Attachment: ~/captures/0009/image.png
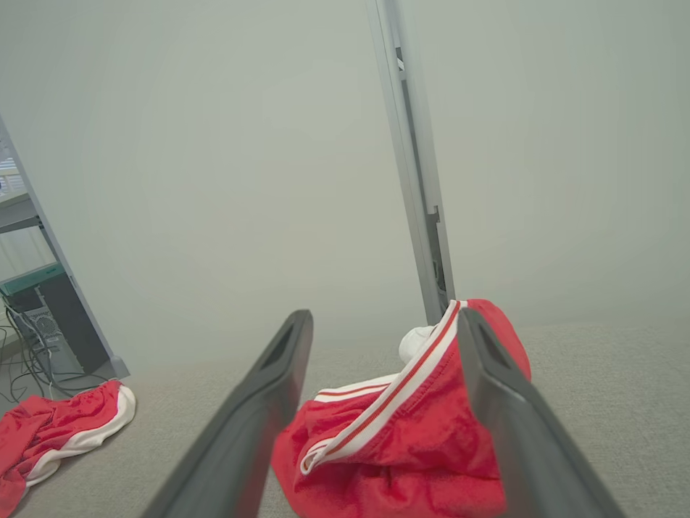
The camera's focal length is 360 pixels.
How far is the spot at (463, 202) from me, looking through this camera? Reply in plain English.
691 mm, roughly.

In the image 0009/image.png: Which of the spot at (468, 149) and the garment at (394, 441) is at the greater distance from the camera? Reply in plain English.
The spot at (468, 149), I'd say.

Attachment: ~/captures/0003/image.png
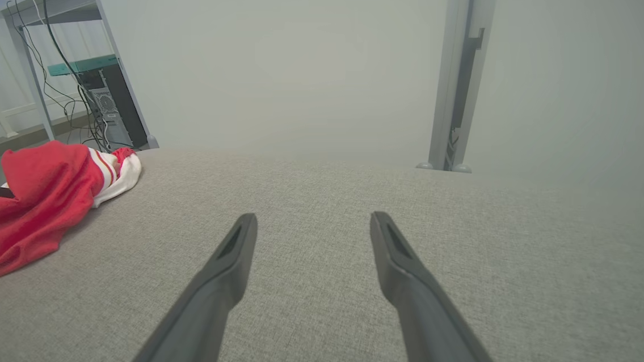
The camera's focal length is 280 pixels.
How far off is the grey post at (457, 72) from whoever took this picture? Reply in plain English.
Somewhere near 545 mm.

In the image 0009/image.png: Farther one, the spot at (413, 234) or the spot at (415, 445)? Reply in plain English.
The spot at (413, 234) is more distant.

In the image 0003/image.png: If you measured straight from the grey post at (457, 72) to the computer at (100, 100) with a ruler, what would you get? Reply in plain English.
Best guess: 1784 mm.

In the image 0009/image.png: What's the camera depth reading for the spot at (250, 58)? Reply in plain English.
Roughly 737 mm.

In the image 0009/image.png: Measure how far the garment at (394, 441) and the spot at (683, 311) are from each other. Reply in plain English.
The distance is about 721 mm.

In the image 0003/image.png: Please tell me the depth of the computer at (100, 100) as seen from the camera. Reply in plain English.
The camera is 1505 mm from the computer at (100, 100).

